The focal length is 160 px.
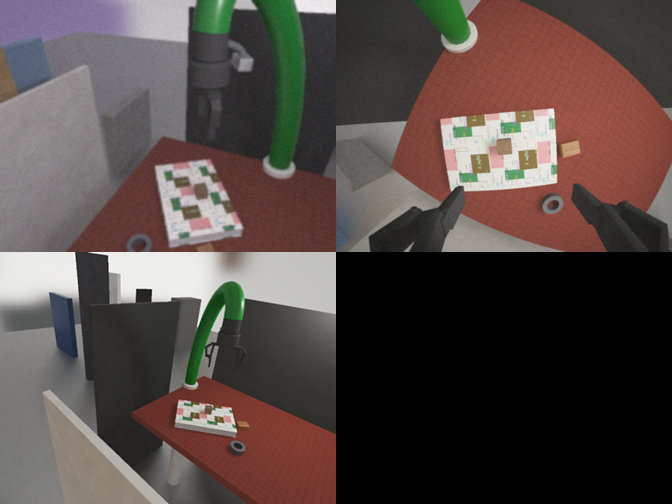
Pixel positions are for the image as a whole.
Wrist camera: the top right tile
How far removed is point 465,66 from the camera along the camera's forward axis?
35.7cm

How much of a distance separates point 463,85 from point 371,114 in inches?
18.46

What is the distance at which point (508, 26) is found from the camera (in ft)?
1.151

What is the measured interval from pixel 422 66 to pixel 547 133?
0.692m

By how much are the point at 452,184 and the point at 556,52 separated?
1.313 ft

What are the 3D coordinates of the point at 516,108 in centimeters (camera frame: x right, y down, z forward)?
(2.8, -4.0, 36.3)

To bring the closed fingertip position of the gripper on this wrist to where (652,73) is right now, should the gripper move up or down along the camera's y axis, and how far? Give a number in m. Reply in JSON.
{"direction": "up", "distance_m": 0.260}

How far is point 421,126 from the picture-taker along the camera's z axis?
36.5 cm

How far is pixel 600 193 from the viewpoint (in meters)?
0.376

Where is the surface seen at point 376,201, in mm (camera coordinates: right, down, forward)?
(-1381, 820, 1225)

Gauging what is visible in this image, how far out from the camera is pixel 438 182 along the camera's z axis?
14.69 inches

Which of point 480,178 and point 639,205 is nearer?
point 480,178

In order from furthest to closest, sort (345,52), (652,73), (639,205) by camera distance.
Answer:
(652,73) → (639,205) → (345,52)

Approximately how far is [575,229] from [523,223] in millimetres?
169

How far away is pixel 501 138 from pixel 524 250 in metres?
0.771

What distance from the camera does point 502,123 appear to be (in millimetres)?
338

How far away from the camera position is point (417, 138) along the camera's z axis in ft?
1.203

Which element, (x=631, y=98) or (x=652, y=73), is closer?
(x=631, y=98)

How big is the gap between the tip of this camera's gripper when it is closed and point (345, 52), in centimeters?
54.4

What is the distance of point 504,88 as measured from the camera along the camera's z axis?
360 mm

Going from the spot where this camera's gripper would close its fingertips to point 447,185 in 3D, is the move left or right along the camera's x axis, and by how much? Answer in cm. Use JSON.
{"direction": "left", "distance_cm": 15.7}

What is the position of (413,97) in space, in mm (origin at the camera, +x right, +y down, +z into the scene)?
(-486, -157, 766)

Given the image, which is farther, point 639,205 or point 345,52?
point 639,205

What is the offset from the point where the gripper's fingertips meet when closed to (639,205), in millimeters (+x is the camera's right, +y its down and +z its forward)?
(469, 226, 259)

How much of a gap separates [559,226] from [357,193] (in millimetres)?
2121

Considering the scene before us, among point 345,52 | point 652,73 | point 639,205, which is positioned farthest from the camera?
point 652,73

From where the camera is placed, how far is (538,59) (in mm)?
356
